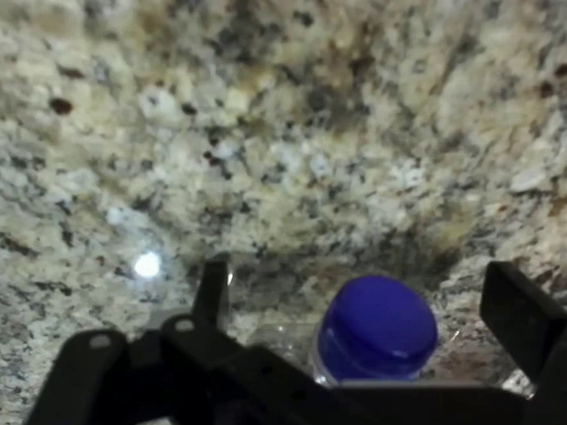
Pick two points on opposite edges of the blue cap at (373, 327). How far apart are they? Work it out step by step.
Actual size ≈ 3.2 cm
Endpoints: (319, 329), (436, 326)
Size in pixels = √((436 − 319)² + (329 − 326)²) = 117 px
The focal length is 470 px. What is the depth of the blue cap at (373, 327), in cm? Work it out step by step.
Depth = focal length × actual size ÷ size in pixels = 470 × 3.2 ÷ 117 = 12.9 cm
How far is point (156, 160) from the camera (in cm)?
13.3
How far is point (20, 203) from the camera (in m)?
0.142
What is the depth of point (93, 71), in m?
0.114
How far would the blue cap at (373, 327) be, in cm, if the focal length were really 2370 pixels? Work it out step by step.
Depth = focal length × actual size ÷ size in pixels = 2370 × 3.2 ÷ 117 = 64.8 cm
